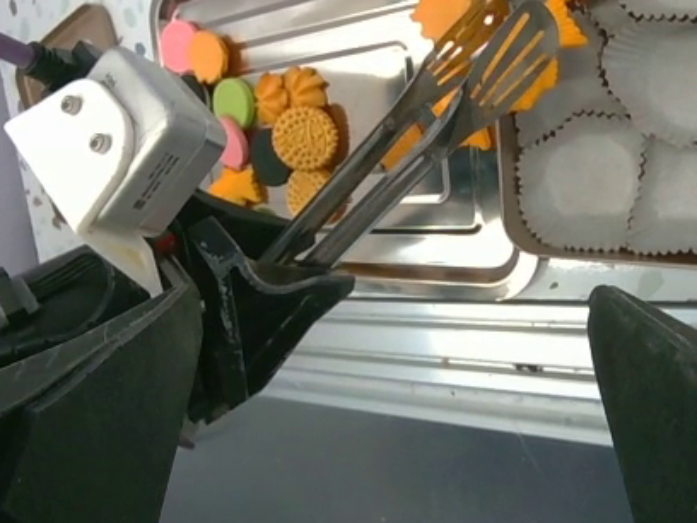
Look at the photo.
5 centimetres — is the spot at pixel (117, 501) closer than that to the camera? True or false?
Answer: false
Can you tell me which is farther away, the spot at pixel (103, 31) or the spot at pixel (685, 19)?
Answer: the spot at pixel (103, 31)
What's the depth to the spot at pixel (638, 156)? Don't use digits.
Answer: thirty-five centimetres
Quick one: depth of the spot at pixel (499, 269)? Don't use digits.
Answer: forty-three centimetres
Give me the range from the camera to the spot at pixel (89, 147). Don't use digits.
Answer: nineteen centimetres
